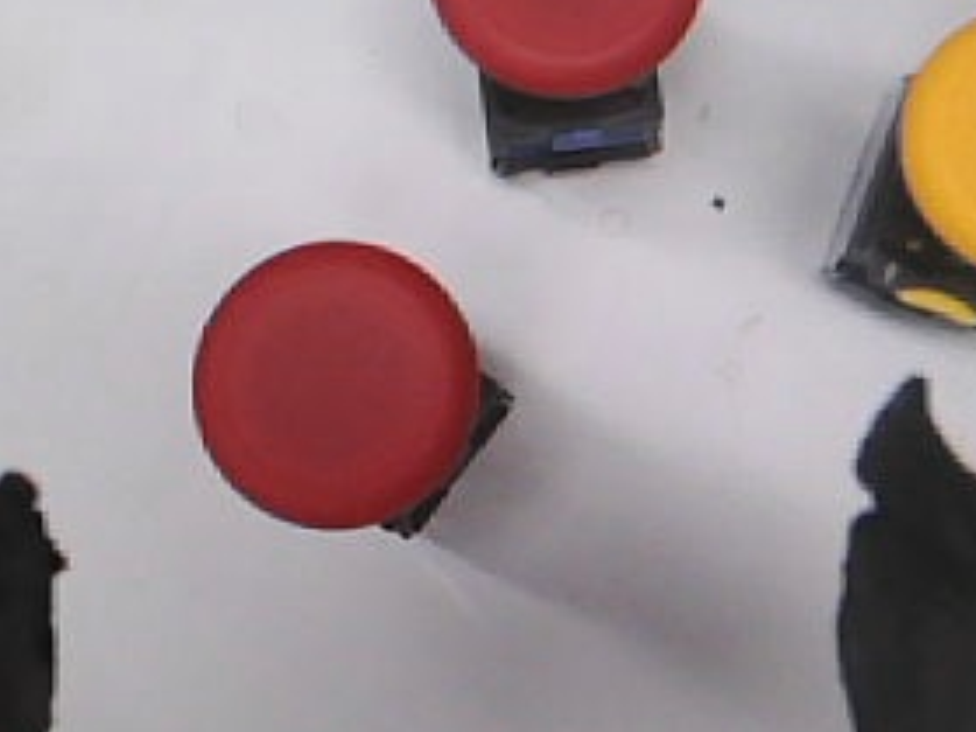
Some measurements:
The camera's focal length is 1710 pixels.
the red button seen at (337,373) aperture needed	1.5 inches
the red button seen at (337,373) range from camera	8.9 inches
